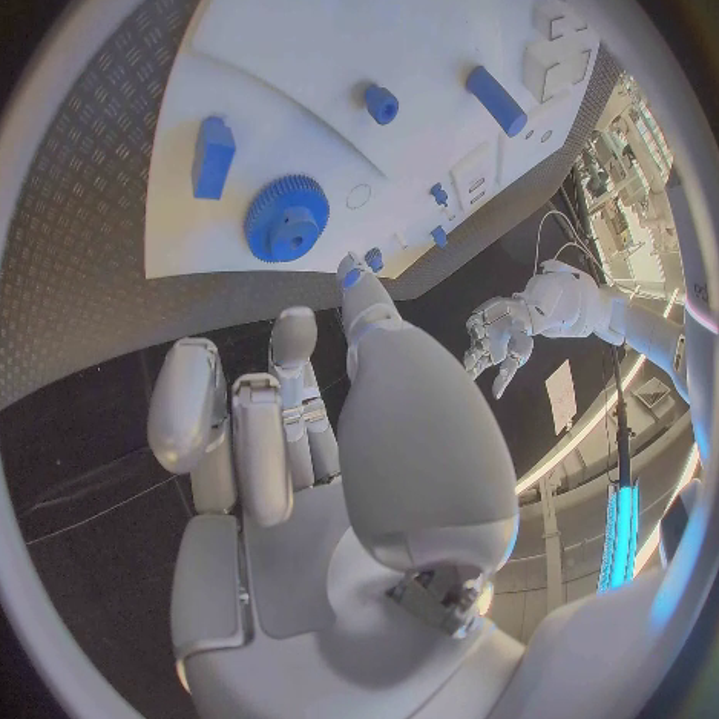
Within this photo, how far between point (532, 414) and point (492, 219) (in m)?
1.018

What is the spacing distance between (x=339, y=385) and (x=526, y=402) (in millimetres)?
1045

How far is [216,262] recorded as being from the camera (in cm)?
12.7

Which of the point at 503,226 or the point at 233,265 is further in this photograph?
the point at 503,226

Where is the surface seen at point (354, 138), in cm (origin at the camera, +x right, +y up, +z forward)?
(-0.1, 9.8, 8.9)

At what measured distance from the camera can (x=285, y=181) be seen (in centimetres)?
10.0

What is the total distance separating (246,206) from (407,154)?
12.0cm

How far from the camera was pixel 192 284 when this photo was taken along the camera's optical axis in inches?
5.00

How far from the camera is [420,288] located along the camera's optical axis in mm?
667

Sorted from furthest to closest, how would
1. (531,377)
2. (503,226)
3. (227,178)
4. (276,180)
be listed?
(531,377) → (503,226) → (276,180) → (227,178)

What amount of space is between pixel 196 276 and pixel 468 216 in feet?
1.301

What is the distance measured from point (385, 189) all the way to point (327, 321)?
90.0cm

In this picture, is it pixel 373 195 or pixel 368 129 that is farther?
pixel 373 195

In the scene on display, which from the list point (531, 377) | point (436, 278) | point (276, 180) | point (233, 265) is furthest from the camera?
point (531, 377)

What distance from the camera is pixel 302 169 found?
10.3 cm

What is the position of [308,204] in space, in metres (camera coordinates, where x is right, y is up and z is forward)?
(-0.031, 0.079, 0.115)

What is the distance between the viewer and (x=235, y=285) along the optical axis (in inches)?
6.57

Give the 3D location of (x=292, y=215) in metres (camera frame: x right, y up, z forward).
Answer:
(-0.040, 0.070, 0.109)

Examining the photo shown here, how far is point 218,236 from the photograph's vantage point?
10.8cm

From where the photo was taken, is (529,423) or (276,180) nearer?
(276,180)

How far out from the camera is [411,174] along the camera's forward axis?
0.152m

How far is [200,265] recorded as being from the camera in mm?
118

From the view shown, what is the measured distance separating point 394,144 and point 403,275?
0.326m
